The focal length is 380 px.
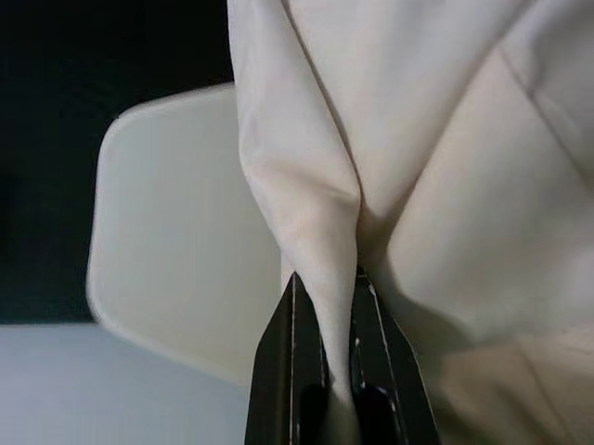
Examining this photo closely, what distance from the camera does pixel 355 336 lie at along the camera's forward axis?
7.3 cm

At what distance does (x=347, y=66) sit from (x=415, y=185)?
0.034 meters

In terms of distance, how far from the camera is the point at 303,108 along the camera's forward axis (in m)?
0.098

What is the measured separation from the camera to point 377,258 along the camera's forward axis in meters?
0.091

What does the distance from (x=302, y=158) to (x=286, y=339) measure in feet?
0.146

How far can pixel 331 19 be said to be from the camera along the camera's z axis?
0.099 m

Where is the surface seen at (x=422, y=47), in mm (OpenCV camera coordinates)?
(26, -36, 80)

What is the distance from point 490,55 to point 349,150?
3.5 centimetres

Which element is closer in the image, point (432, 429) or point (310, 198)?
point (432, 429)

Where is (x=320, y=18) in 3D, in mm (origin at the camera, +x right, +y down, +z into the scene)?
(5, -53, 101)

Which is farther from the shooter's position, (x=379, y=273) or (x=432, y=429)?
(x=379, y=273)

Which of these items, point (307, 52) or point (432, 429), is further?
point (307, 52)

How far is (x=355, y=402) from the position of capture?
0.221 feet

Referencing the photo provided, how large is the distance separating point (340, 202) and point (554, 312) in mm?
52

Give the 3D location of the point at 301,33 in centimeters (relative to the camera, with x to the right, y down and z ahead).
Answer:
(0.0, -5.1, 10.5)

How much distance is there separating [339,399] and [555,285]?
0.169 feet

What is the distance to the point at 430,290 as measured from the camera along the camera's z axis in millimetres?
85

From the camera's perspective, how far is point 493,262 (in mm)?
82

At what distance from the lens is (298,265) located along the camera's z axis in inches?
3.29

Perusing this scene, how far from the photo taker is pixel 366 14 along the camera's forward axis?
0.292 feet
